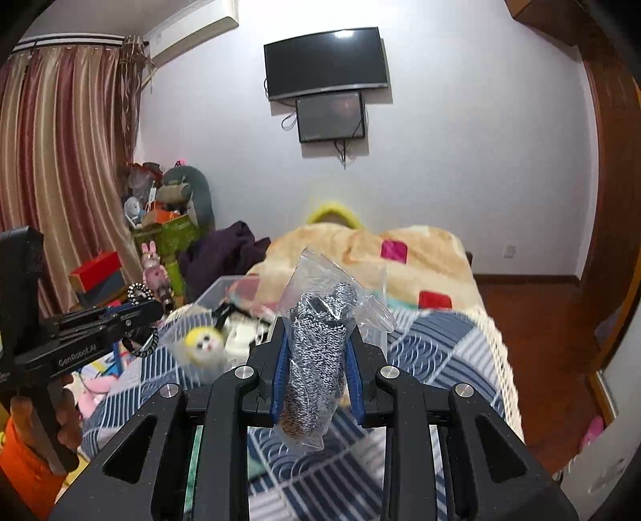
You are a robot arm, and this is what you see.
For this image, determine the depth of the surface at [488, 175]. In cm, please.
Depth: 119.0 cm.
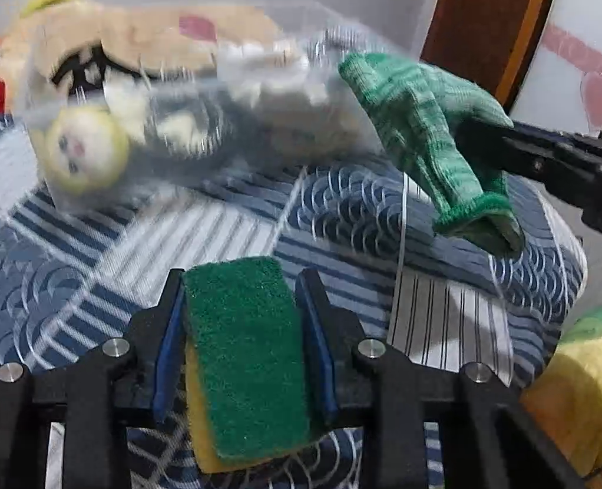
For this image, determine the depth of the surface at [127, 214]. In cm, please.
Depth: 18.7 cm.
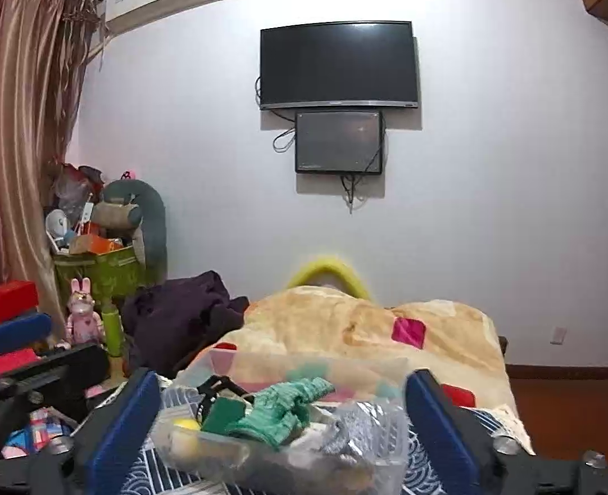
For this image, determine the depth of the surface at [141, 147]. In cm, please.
Depth: 181.6 cm.
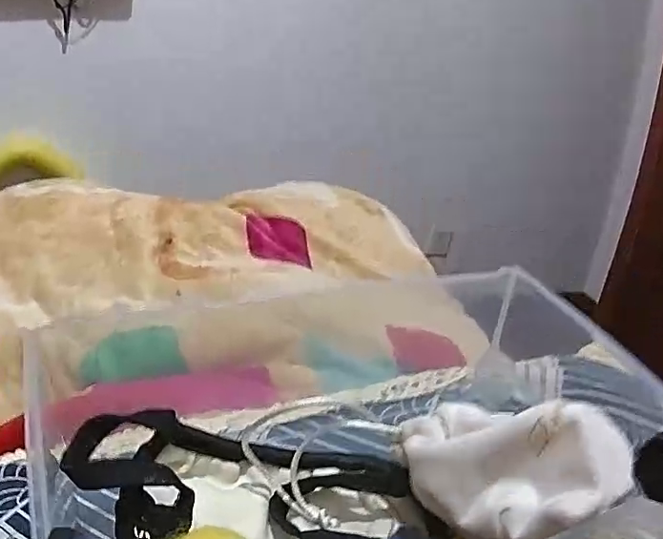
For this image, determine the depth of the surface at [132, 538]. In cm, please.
Depth: 17.1 cm.
